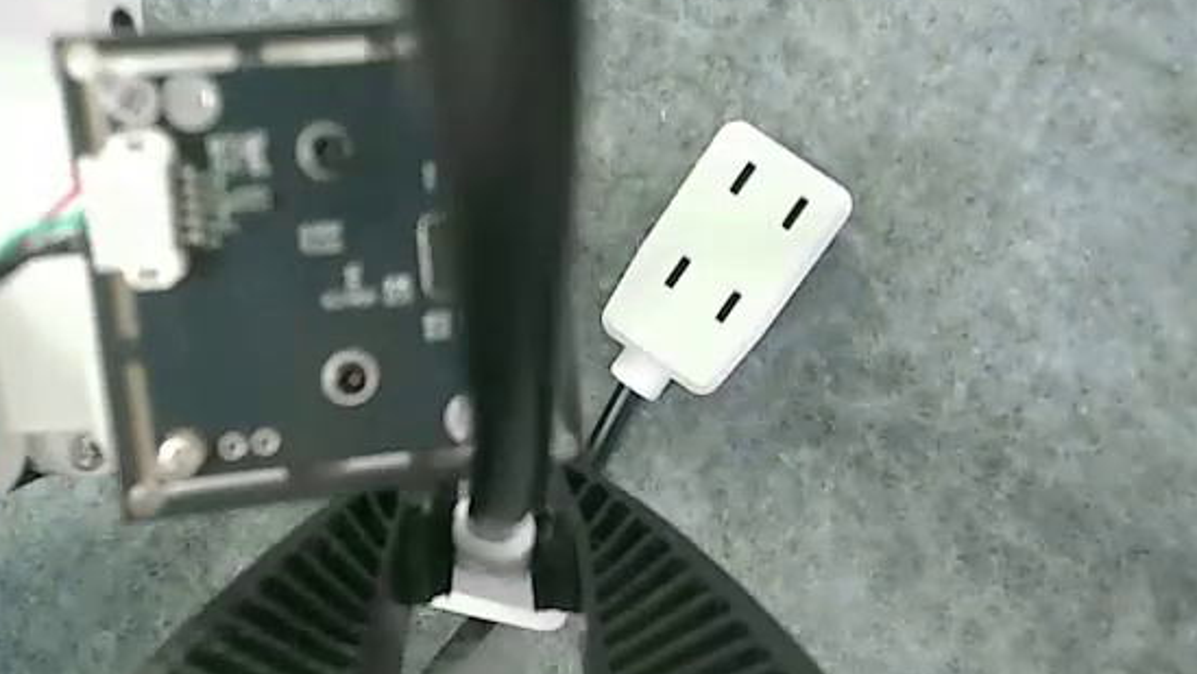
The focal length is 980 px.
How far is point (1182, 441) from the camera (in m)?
0.20
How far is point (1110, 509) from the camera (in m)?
0.20
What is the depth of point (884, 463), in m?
0.21
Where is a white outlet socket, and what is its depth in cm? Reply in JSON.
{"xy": [722, 256], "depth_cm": 19.3}
